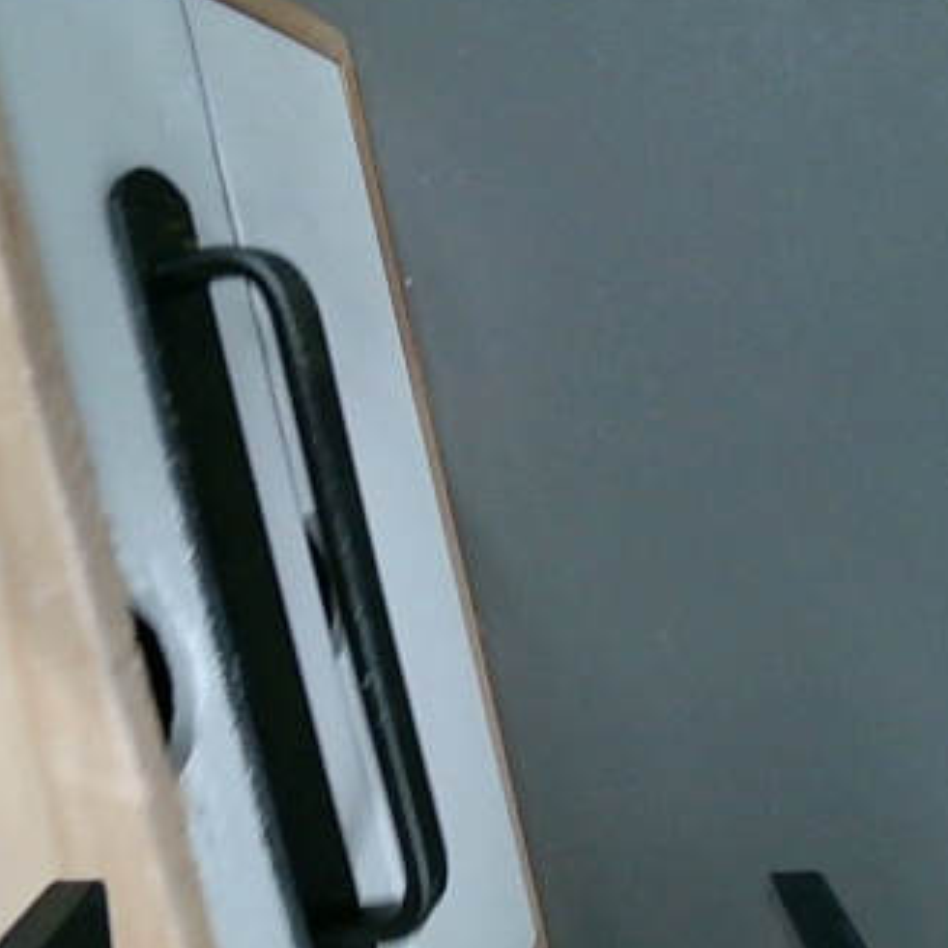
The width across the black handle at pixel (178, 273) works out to 4 centimeters.
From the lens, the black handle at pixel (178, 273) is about 25 centimeters away.
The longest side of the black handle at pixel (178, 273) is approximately 17 centimeters.
